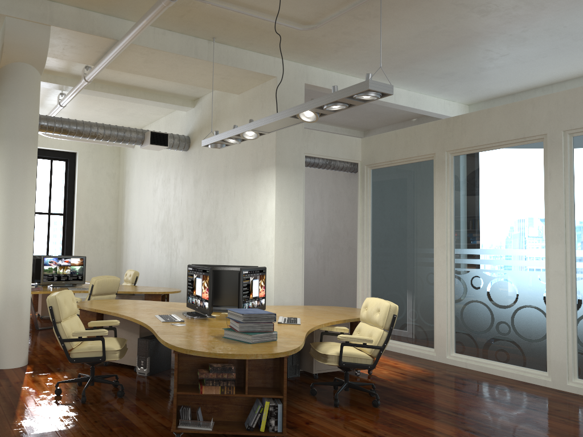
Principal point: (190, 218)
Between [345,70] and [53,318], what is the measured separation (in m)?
6.12

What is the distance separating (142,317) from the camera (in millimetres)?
5315

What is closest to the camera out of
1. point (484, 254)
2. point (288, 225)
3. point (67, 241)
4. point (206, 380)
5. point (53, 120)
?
point (206, 380)

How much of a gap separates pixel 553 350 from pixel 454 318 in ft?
4.21

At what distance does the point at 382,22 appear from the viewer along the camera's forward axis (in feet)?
21.2

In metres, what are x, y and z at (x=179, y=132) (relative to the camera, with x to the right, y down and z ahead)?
(-0.24, -1.80, 10.63)

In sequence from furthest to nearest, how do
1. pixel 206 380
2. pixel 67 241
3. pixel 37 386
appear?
pixel 67 241 > pixel 37 386 > pixel 206 380

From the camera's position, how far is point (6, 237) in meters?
6.06

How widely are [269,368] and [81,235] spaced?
386 inches

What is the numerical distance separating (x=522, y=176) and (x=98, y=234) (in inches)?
385

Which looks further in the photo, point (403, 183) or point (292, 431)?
point (403, 183)

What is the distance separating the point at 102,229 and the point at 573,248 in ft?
33.6

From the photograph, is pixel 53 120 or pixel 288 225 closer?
pixel 288 225

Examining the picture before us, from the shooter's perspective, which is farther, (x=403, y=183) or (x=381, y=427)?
(x=403, y=183)

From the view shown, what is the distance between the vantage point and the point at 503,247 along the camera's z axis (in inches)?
252

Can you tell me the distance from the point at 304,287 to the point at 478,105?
6276 mm

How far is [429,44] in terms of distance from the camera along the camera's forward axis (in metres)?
7.11

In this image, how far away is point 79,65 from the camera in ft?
27.2

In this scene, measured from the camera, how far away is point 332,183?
516 inches

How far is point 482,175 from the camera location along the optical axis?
22.0ft

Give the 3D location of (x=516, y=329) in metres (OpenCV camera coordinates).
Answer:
(4.01, 1.36, 6.22)

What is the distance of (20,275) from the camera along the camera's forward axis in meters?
6.11

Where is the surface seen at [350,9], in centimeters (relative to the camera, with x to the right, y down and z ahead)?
(191, -250, 605)
